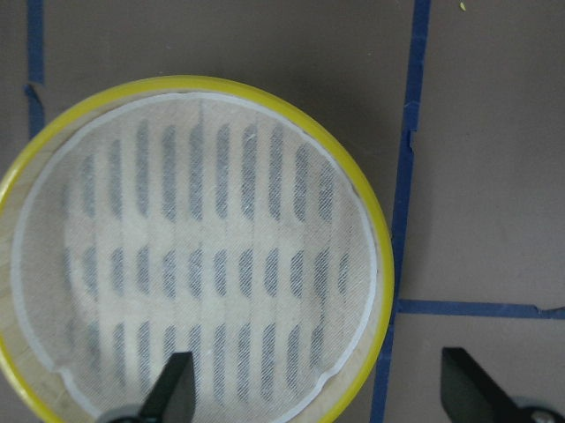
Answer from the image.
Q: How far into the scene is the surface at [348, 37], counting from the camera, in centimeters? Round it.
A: 25 cm
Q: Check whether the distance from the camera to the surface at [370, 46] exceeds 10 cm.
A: yes
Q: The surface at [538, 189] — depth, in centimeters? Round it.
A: 27 cm
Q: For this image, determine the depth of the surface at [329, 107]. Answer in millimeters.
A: 260 mm
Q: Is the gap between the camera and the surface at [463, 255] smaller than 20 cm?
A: no
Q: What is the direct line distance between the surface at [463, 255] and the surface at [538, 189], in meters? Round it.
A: 0.06 m
